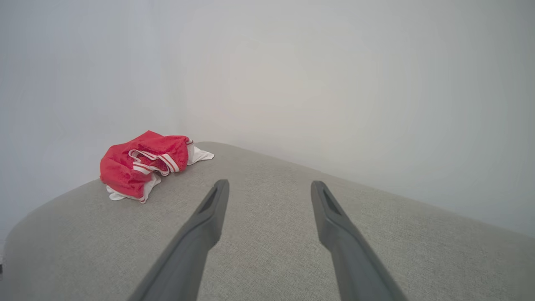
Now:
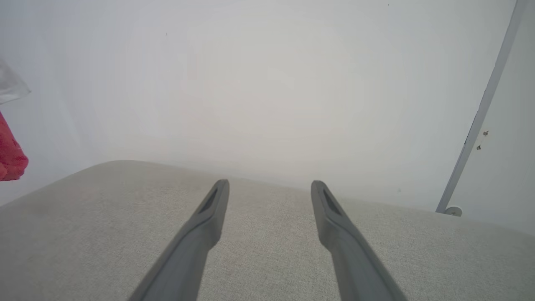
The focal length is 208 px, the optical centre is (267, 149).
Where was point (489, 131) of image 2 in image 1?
out of view
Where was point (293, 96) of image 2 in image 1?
[411, 88]
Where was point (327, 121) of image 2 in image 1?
[454, 122]
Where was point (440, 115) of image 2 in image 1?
out of view
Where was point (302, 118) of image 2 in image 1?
[418, 116]
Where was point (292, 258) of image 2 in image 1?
[428, 291]
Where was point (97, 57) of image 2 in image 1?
[198, 42]
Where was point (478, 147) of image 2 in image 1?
out of view
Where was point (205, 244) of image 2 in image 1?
on the gripper
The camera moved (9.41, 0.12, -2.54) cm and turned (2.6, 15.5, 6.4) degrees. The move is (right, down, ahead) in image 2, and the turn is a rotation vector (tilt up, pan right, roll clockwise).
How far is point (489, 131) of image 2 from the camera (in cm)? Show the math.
Same point in image 1: out of view, so can't triangulate
Estimated depth ~ 48.1 cm
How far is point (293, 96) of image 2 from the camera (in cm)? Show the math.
Same point in image 1: (411, 88)
Lens distortion: small
Corrected for the turn = (411, 88) rotated by (-2.6, -15.5, -6.4) degrees = (333, 94)
Disparity in x = 333 - 293 = 40 px
Pixels from centre = 333 - 267 = 66 px
Depth = (focal length * move right - pixels from centre * move ahead) / disparity = (208 * 9.41 - 66 * (-2.54)) / 40 = (1957.28 - (-167.64)) / 40 = 2124.92 / 40 = 53.1 cm
